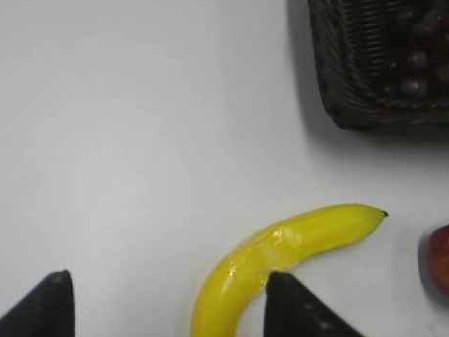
Prompt: Which side would I find the banana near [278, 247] on relative to my fingers, left or right?
(A) left (B) right
Response: B

Prompt: Tool tip moves 0.1 metres along its heading. Still short of the banana afterwards?
(A) No (B) Yes
Response: B

